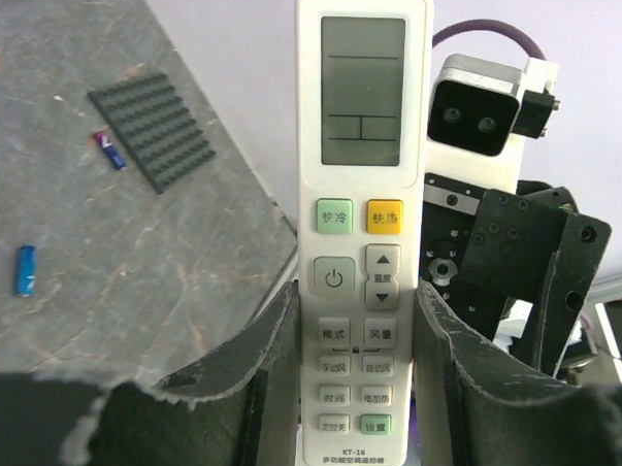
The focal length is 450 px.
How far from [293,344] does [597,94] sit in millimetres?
654

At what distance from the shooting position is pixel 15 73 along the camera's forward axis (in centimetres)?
44.7

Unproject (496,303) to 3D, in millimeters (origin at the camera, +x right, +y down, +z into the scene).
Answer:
(97, 37, 222)

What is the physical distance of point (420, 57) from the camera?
11.2cm

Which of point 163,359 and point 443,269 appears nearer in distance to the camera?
point 443,269

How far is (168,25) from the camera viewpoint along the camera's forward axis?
66.4 cm

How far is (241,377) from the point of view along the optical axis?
0.245 ft

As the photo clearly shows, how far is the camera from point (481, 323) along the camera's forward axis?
8.94 inches

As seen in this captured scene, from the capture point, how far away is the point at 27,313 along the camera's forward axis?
0.384 meters

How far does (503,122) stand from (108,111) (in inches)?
17.41

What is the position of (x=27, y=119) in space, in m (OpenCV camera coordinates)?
(-0.259, -0.105, 0.442)

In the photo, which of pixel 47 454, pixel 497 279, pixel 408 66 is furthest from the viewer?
pixel 497 279

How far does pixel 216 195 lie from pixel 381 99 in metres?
0.534

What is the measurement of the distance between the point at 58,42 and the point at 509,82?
48.1cm

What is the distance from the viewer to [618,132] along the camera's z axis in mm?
589

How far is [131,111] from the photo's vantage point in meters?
0.539

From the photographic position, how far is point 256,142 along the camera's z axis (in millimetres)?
738

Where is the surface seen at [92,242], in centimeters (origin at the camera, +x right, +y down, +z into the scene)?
(-20.7, 0.9, 45.1)

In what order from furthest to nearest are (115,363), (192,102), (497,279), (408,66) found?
(192,102), (115,363), (497,279), (408,66)

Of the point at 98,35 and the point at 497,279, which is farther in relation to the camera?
the point at 98,35

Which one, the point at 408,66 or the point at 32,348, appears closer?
the point at 408,66

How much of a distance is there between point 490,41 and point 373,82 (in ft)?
1.865

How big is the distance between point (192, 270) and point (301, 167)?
1.476ft
